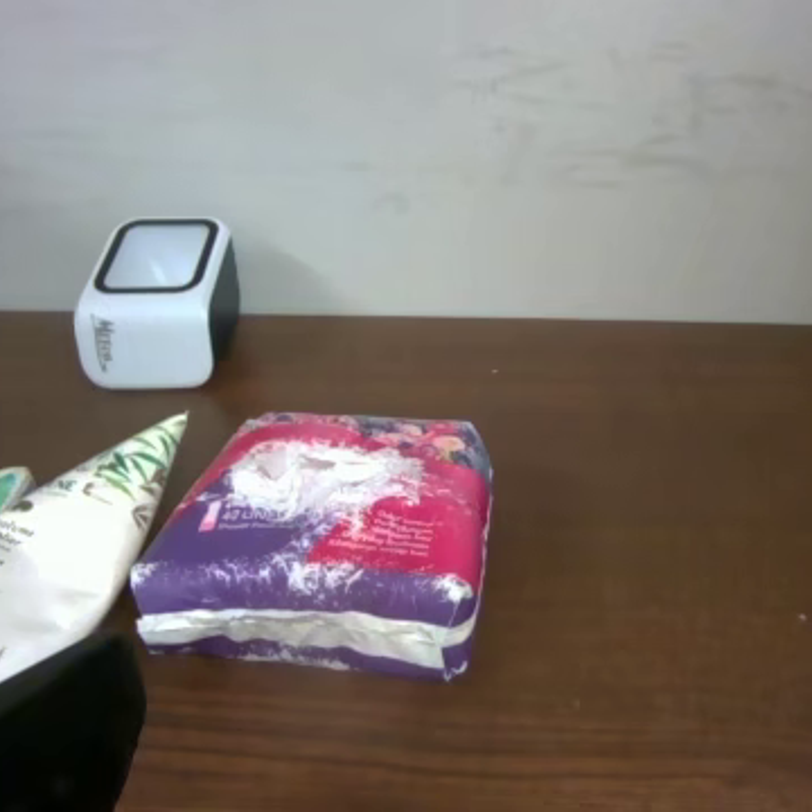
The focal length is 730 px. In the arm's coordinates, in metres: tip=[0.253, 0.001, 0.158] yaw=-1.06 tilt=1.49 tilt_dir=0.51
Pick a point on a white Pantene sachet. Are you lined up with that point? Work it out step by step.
White Pantene sachet: at (19, 598)
Where the gripper would land, going straight down: below the image
Error right in the image ≈ -0.189 m
Error up in the image ≈ 0.143 m
Image right, in the arm's axes = (cos(yaw), sin(yaw)) = (cos(-1.06), sin(-1.06)) = (0.489, -0.872)
Image up, in the arm's axes = (-sin(yaw), cos(yaw)) = (0.872, 0.489)
Move = error right × image right + error up × image up = -0.189 × (0.489, -0.872) + 0.143 × (0.872, 0.489) = (0.032, 0.235) m
New position = tip + move = (0.253, 0.001) + (0.032, 0.235) = (0.285, 0.236) m
Distance to move = √(0.032² + 0.235²) = 0.237 m
Lined up (within 0.02 m)? 0.237 ≥ 0.02, so no
